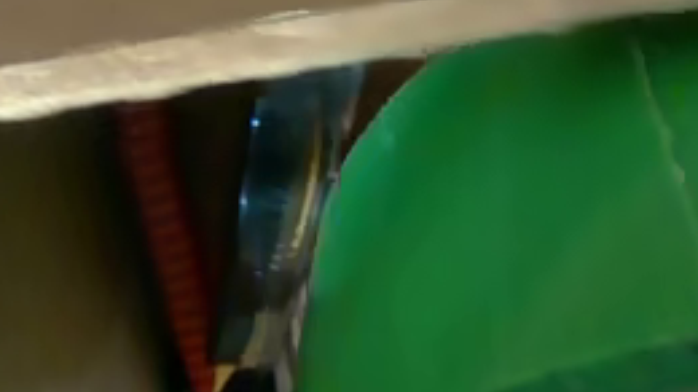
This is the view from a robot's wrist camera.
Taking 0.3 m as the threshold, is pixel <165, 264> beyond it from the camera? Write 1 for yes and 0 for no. 0
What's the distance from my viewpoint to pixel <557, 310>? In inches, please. The camera is 2.6 in from pixel <557, 310>.
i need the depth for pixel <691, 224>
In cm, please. Depth: 6.7 cm.
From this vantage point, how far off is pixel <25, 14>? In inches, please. 3.1 in, roughly.
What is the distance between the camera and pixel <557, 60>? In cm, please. Depth: 9.0 cm.
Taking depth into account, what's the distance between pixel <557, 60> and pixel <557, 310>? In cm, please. ~3.3 cm
